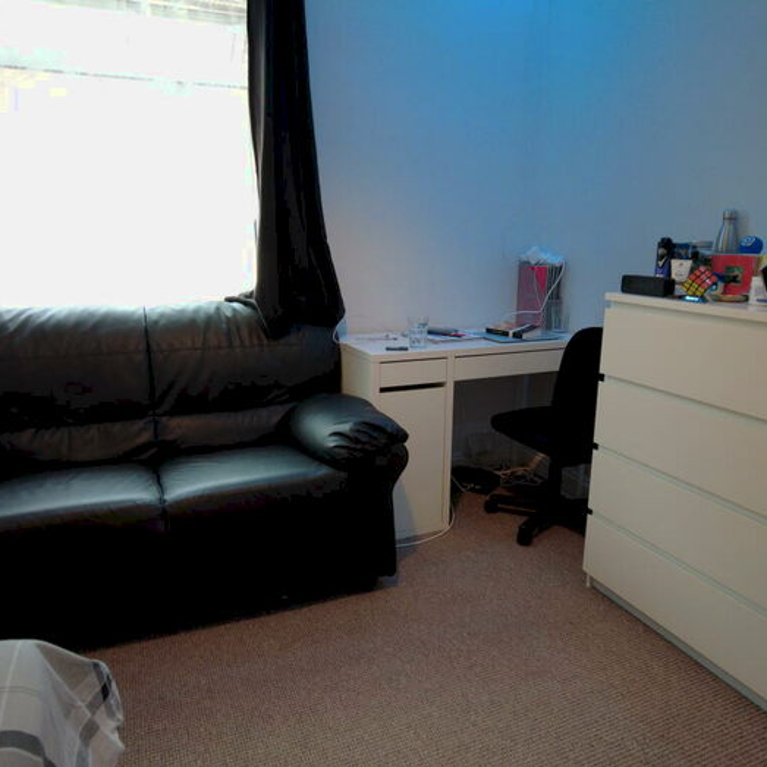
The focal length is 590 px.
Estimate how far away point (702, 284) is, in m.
1.631
